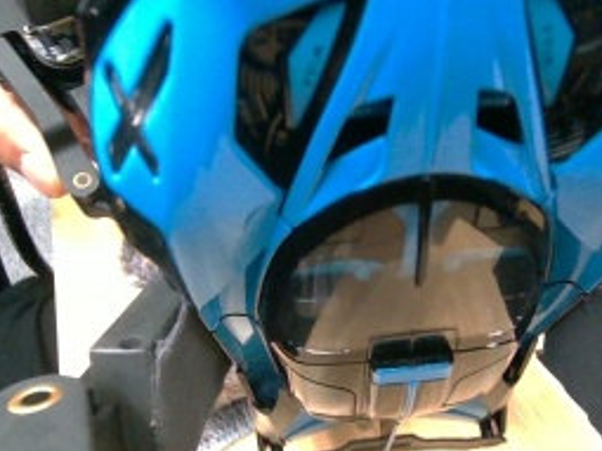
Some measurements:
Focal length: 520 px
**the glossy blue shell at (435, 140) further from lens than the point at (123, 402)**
No

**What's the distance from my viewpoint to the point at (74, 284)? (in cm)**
26.9 cm

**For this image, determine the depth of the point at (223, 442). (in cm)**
19.2 cm

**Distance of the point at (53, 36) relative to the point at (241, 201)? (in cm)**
13.9 cm

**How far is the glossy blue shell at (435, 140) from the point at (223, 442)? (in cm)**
17.4 cm

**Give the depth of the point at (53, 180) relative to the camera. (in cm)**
16.2 cm

